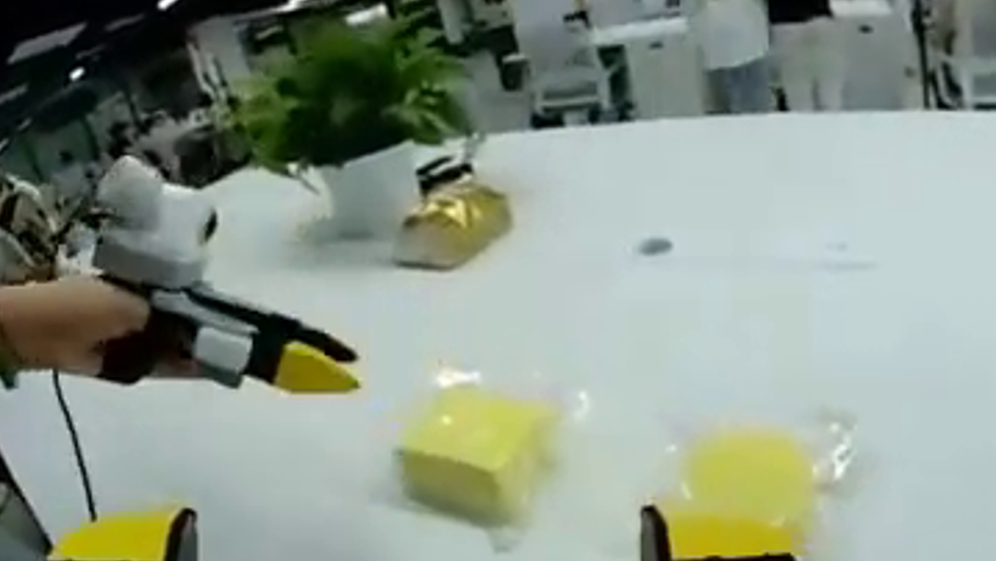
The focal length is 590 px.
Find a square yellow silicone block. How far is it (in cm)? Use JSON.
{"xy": [478, 448], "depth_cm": 34.9}
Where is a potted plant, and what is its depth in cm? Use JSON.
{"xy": [337, 112], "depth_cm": 82.3}
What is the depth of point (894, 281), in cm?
39.9
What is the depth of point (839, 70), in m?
2.209
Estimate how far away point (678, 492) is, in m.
0.309
